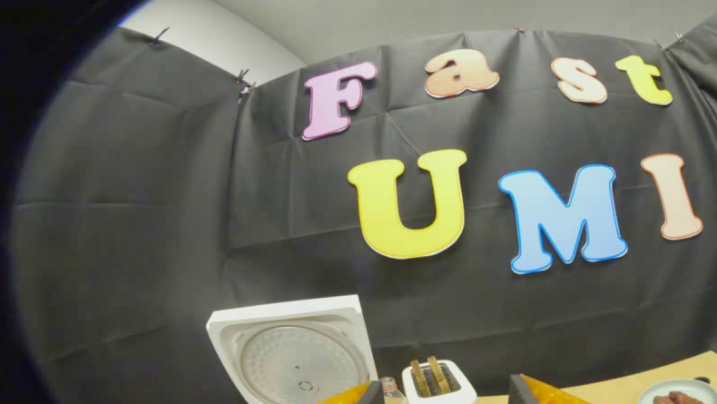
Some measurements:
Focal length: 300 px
How far back from the lens is the point at (418, 181)?
=> I'd estimate 83.6 centimetres.
does the point at (259, 101) exceed 70 centimetres in distance from the camera
Write 1 for yes and 0 for no.
=> 1
Looking at this photo, is the point at (577, 274) or the point at (239, 234) farther from where the picture was taken?
=> The point at (239, 234), by depth.
